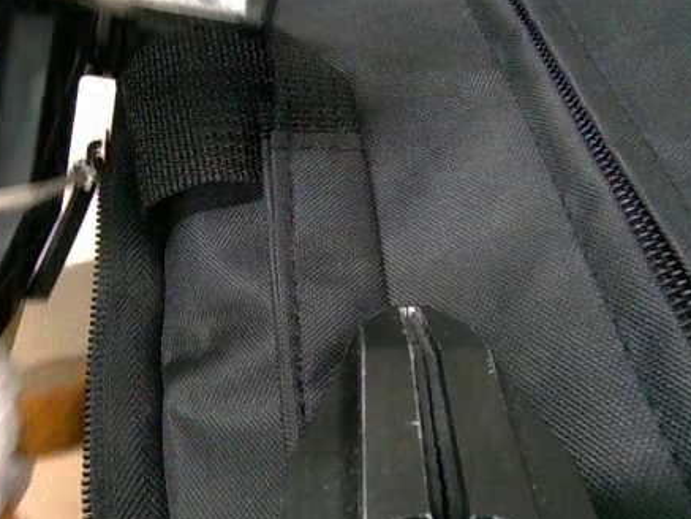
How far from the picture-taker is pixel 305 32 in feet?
0.476

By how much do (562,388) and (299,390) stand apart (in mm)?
40

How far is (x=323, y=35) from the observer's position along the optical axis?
5.69 inches

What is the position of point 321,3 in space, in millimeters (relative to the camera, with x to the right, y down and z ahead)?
(-6, -62, 152)

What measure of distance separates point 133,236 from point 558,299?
0.080m

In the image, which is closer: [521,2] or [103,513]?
[103,513]

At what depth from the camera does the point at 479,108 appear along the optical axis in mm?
127

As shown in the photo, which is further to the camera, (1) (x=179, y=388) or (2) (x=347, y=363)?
(1) (x=179, y=388)

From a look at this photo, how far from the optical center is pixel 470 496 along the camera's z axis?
0.198 ft

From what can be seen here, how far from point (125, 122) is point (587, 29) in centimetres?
10.0

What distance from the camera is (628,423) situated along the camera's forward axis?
8.5 cm

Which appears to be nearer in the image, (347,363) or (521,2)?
(347,363)

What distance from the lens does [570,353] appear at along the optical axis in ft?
0.306

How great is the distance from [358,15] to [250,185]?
5.7 cm

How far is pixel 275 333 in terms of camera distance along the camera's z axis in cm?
10.5

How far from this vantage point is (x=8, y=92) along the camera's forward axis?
122mm

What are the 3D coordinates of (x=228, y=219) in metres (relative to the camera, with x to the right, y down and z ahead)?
(-0.022, -0.008, 0.120)

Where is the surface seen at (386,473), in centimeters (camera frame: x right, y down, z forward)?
(0.4, 2.2, 6.2)

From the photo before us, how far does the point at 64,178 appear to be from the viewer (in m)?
0.129

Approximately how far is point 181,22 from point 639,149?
92mm

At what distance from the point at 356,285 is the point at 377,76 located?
0.054m
